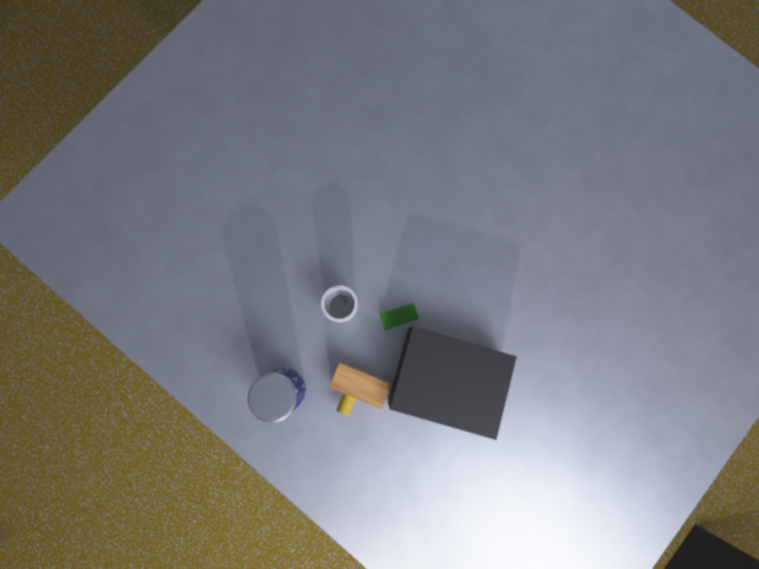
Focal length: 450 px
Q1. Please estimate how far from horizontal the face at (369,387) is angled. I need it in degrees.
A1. 0

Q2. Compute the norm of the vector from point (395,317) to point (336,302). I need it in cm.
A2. 10.9

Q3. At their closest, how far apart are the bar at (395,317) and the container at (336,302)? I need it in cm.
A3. 4.1

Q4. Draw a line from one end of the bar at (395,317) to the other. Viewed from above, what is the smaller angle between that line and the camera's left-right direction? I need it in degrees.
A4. 18

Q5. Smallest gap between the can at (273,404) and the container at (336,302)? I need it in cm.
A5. 10.8

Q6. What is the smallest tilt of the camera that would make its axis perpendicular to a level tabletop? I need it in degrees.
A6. 7

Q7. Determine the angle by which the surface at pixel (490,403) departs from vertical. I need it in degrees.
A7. 90

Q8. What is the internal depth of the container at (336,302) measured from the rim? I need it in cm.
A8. 6.8

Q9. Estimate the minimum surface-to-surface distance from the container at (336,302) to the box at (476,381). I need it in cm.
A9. 9.5

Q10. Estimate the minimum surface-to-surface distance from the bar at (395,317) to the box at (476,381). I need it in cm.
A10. 0.7

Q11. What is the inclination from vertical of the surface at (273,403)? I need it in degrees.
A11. 90

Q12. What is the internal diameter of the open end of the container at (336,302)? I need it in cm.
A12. 5.0

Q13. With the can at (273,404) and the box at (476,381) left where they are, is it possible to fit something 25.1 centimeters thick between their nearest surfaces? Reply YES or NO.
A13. NO.

